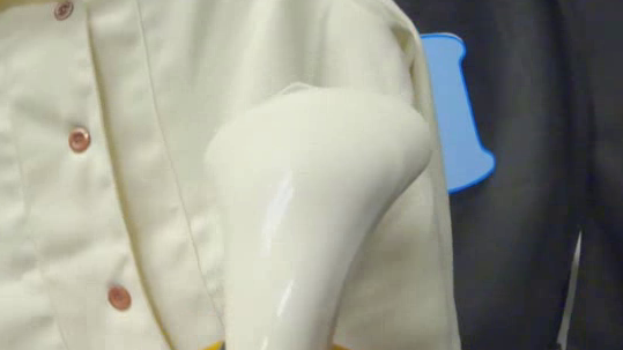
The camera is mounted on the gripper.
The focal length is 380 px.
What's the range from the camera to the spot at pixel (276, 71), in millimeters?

179 mm

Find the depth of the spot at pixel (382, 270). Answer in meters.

0.188 m

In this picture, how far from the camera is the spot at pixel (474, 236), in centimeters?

62.0 cm

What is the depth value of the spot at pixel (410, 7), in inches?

23.9 in

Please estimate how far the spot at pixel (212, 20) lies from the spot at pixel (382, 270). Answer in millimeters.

176 mm

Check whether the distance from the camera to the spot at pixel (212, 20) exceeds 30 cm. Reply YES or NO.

NO

